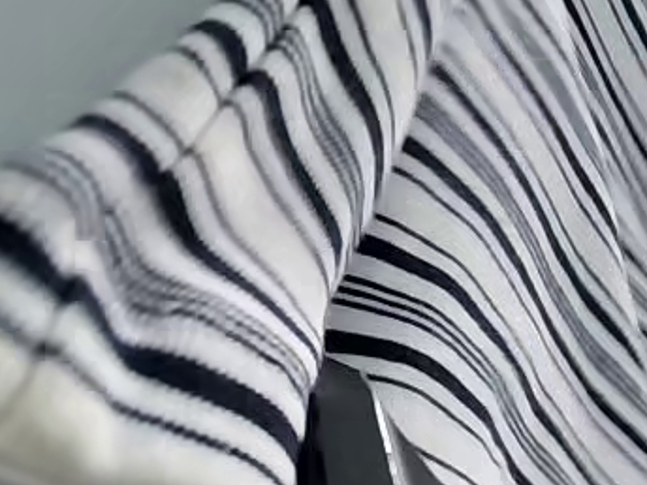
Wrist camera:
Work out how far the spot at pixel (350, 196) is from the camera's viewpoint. approximately 91 mm
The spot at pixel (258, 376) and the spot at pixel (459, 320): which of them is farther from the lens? the spot at pixel (459, 320)
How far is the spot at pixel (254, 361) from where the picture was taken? approximately 62 mm
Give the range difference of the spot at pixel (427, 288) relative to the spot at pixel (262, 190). approximately 26 mm
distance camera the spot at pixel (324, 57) approximately 91 mm
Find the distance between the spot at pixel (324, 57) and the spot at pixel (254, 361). approximately 50 mm
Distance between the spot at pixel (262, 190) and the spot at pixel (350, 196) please approximately 17 mm
